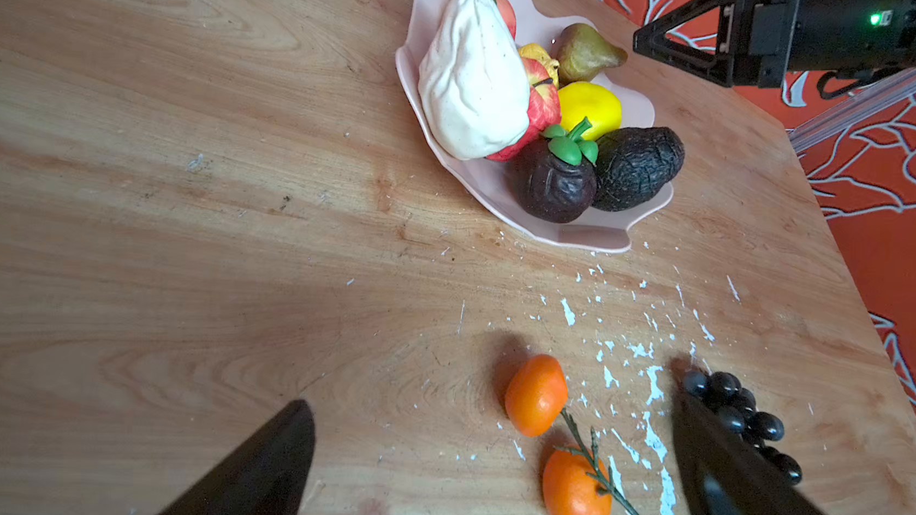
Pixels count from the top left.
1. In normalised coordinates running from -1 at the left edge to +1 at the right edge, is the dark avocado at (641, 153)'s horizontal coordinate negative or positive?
Positive.
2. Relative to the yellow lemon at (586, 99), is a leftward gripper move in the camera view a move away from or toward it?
Away from.
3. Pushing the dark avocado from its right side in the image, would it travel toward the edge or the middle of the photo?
The middle.
